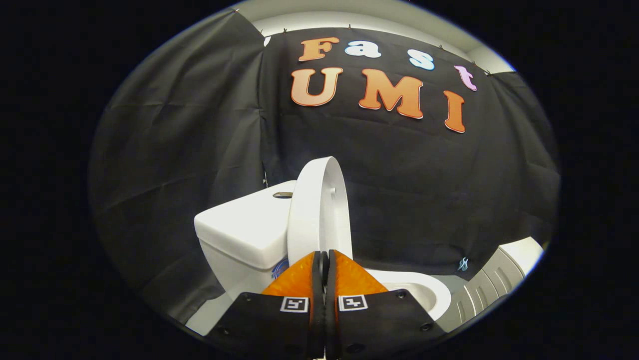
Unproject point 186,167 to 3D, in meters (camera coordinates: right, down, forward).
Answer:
(-0.737, -0.118, 0.641)

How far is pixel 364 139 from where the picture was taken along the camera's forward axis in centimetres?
94.8

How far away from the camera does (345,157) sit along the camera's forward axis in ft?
3.312

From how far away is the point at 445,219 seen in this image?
3.026 ft

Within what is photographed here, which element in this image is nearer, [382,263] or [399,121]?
[399,121]

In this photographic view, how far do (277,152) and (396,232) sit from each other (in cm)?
107.6

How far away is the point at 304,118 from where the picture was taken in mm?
1012

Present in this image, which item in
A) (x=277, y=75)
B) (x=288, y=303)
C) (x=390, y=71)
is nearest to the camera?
(x=288, y=303)

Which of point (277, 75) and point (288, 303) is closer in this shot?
point (288, 303)

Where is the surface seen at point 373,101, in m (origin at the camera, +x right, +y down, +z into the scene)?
(0.310, -0.614, 0.867)

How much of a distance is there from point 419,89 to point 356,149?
680 mm

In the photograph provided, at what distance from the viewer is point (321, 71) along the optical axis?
885 millimetres

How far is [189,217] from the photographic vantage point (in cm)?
68.7

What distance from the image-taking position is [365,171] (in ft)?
3.281

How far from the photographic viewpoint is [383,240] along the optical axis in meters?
1.086

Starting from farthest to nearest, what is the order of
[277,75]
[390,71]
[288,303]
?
[277,75]
[390,71]
[288,303]

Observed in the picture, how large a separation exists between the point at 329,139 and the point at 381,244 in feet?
3.053

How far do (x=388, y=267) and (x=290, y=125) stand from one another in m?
1.451

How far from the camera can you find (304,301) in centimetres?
6.7

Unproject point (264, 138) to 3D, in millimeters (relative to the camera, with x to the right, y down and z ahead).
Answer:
(-429, -400, 1088)

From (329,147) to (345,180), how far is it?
26.3cm

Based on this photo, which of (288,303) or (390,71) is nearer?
(288,303)

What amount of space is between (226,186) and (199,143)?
1.179 ft
